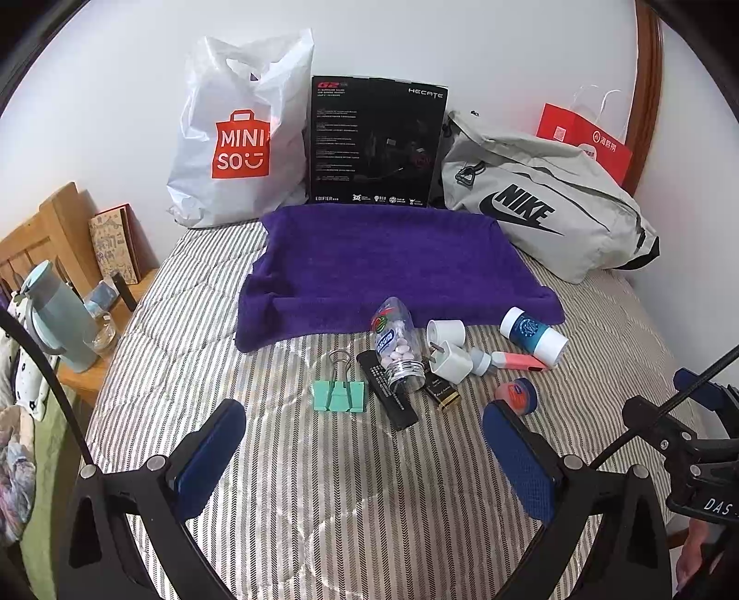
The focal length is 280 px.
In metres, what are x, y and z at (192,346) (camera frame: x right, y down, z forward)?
(-0.184, 0.028, 0.262)

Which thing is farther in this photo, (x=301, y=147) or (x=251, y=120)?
(x=301, y=147)

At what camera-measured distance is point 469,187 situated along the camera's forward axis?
423 millimetres

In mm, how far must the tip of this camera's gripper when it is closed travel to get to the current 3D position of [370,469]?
104

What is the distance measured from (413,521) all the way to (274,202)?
1.486ft

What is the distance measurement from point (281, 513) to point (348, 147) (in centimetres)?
47.8

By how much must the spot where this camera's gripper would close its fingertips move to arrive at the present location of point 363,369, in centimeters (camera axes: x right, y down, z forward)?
(-0.1, 1.0, 12.2)

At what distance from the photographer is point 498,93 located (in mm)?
375

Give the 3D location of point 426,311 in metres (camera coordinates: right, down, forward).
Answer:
(0.061, -0.009, 0.281)

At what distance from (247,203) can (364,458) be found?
1.267 ft

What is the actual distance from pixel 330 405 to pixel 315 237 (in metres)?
0.25

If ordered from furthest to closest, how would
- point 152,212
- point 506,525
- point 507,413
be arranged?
point 152,212 > point 506,525 > point 507,413

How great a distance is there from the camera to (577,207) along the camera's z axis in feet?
1.05

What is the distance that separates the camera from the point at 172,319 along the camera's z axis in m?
0.28

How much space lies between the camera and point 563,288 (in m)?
0.38

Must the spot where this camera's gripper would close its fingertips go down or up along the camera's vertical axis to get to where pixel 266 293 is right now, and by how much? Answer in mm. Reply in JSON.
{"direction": "up", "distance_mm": 61}

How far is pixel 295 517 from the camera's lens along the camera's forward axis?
16.7cm

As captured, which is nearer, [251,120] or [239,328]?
[239,328]

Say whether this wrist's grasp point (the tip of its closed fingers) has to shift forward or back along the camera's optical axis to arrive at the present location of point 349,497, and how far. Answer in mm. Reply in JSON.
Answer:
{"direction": "forward", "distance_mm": 50}

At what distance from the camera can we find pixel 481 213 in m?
0.43

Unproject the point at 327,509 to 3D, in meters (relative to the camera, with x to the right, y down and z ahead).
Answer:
(-0.028, 0.138, 0.174)

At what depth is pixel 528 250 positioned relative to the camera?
0.41m

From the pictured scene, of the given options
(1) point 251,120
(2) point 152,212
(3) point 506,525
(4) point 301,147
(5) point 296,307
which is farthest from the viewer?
(2) point 152,212

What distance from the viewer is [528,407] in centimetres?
22.1

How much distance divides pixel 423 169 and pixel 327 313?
32.6cm

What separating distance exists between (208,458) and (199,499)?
0.049ft
